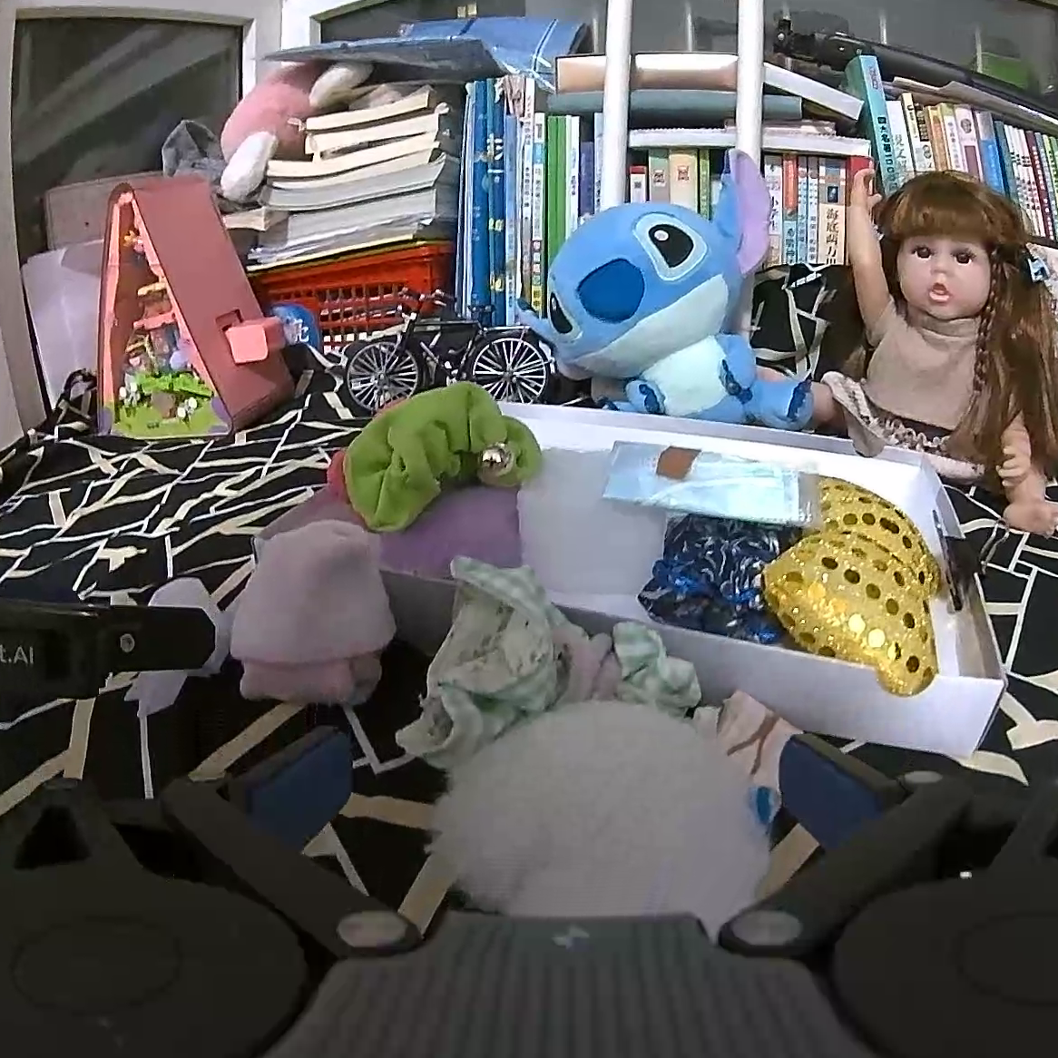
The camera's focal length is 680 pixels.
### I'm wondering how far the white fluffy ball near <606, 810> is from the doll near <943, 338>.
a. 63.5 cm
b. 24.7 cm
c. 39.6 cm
c. 39.6 cm

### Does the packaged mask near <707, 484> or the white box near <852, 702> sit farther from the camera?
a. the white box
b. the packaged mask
b. the packaged mask

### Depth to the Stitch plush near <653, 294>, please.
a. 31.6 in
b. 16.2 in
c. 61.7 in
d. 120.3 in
b. 16.2 in

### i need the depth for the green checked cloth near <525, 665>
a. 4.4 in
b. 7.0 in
b. 7.0 in

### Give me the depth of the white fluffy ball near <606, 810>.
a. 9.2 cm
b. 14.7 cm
b. 14.7 cm

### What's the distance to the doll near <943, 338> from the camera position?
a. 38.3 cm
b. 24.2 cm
a. 38.3 cm

